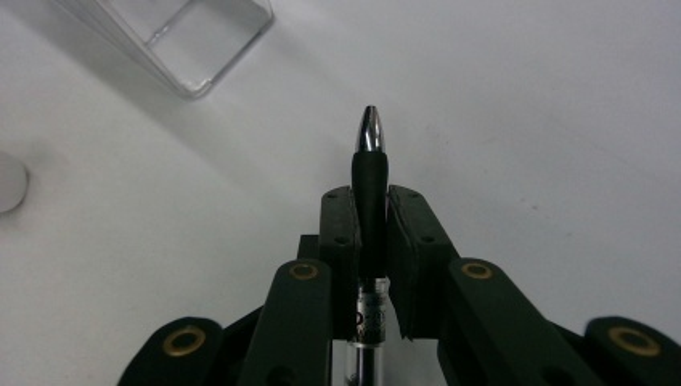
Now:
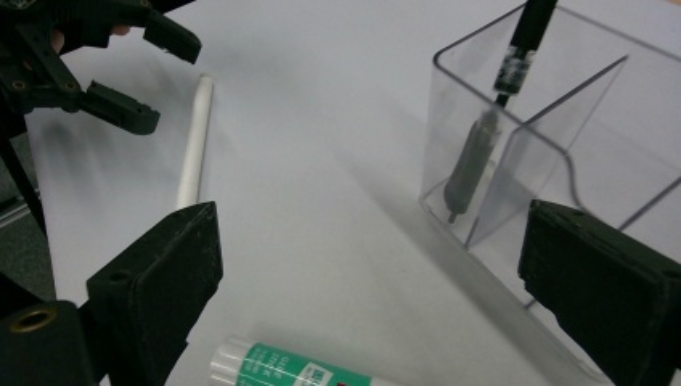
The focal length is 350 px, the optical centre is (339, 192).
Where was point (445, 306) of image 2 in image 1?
[58, 79]
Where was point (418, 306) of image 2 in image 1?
[29, 87]
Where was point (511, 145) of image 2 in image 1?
out of view
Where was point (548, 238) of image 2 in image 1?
on the gripper
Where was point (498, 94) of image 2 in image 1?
out of view
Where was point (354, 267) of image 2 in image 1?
out of view
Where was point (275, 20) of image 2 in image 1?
out of view
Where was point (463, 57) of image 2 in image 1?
out of view
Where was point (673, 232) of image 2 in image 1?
out of view
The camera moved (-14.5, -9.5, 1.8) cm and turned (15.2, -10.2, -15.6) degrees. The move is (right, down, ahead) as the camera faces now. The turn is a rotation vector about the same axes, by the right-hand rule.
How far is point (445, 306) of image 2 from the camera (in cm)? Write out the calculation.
Same point in image 1: (58, 79)
Lens distortion: small
With the camera's turn undone = (58, 79) rotated by (-15.2, 10.2, 15.6) degrees = (183, 130)
Disparity in x = 183 − 445 = -262 px
Pixels from centre = 183 − 339 = -156 px
Depth = (focal length × move right − pixels from centre × move ahead) ÷ disparity = (350 × (-14.5) − (-156) × 1.8) ÷ (-262) = (-5075 − (-280.8)) ÷ (-262) = -4794.2 ÷ (-262) = 18.3 cm
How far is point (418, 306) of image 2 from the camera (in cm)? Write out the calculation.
Same point in image 1: (29, 87)
Lens distortion: small
With the camera's turn undone = (29, 87) rotated by (-15.2, 10.2, 15.6) degrees = (160, 131)
Disparity in x = 160 − 418 = -258 px
Pixels from centre = 160 − 339 = -179 px
Depth = (focal length × move right − pixels from centre × move ahead) ÷ disparity = (350 × (-14.5) − (-179) × 1.8) ÷ (-258) = (-5075 − (-322.2)) ÷ (-258) = -4752.8 ÷ (-258) = 18.4 cm
